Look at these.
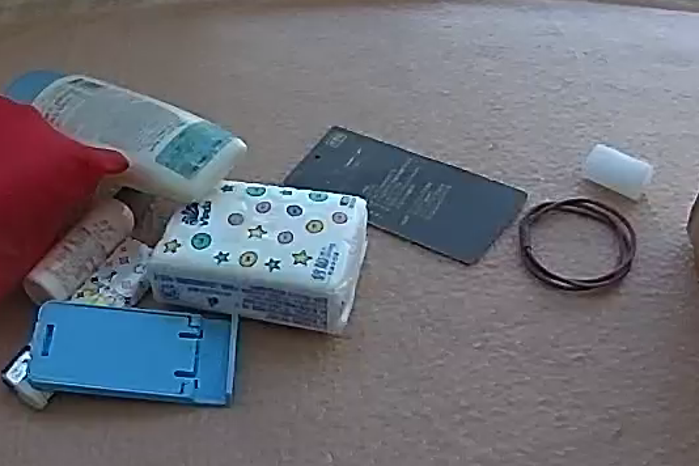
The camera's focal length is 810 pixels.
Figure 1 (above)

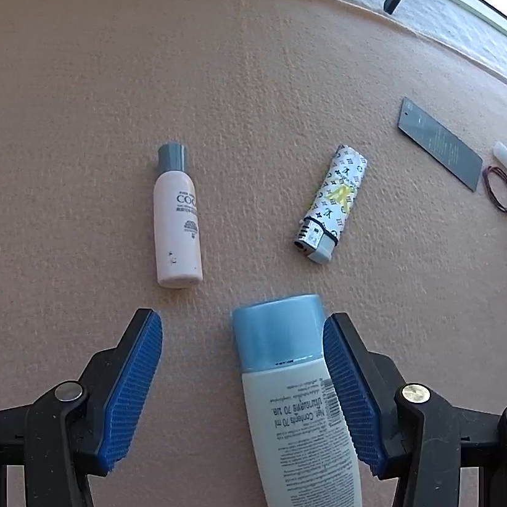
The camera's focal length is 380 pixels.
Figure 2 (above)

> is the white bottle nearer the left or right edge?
left
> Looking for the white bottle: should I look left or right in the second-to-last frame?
left
